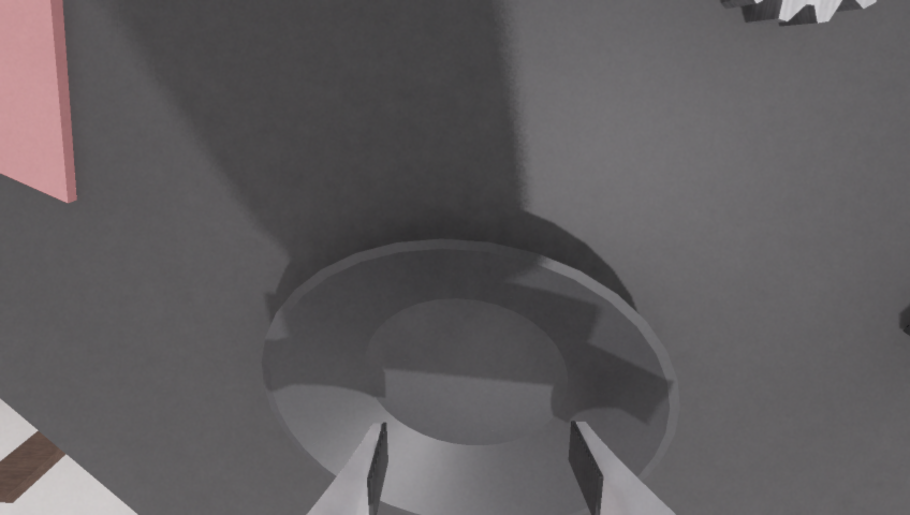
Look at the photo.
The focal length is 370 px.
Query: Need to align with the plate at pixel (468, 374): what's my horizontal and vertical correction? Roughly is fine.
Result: Jog 0 centimeters to the left and 2 centimeters up.
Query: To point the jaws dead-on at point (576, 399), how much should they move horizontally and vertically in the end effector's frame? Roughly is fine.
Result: Adjust 4 centimeters to the right and 1 centimeter up.
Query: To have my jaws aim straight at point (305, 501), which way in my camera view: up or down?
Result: Down, in its own frame.
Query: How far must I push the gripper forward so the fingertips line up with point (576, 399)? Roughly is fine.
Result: 1 centimeter or so.
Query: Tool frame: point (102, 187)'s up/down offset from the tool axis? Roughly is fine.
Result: Just 9 centimeters up.
